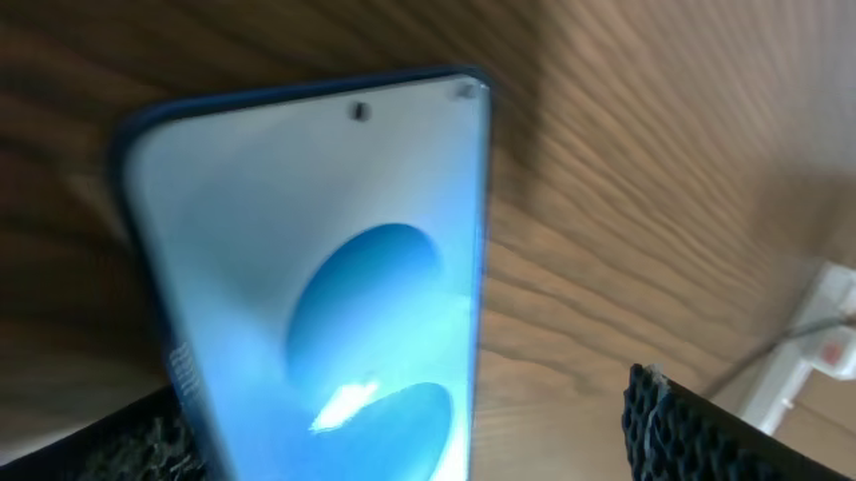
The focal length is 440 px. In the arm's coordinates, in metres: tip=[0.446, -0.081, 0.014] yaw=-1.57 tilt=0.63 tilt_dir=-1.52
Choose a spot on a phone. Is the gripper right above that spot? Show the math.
Phone: at (298, 191)
Where the gripper would land: (388, 354)
Error right in the image ≈ -0.017 m
Error up in the image ≈ 0.045 m
Image right, in the arm's axes = (cos(yaw), sin(yaw)) = (cos(-1.57), sin(-1.57)) = (0.001, -1.000)
Image up, in the arm's axes = (-sin(yaw), cos(yaw)) = (1.000, 0.001)
Move = error right × image right + error up × image up = -0.017 × (0.001, -1.000) + 0.045 × (1.000, 0.001) = (0.045, 0.017) m
New position = tip + move = (0.446, -0.081) + (0.045, 0.017) = (0.491, -0.064) m
Length of the move = √(0.045² + 0.017²) = 0.048 m
Lined up (within 0.02 m)? 0.048 ≥ 0.02, so no
